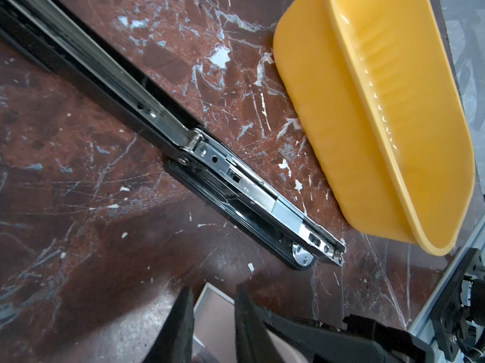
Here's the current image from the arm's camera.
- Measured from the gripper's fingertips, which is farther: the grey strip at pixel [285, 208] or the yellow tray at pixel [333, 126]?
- the yellow tray
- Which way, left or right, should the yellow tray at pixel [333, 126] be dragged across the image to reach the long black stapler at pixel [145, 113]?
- left
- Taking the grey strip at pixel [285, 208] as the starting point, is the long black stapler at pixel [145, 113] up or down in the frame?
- up
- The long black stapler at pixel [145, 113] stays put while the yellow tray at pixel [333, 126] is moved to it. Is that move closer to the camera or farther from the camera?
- closer
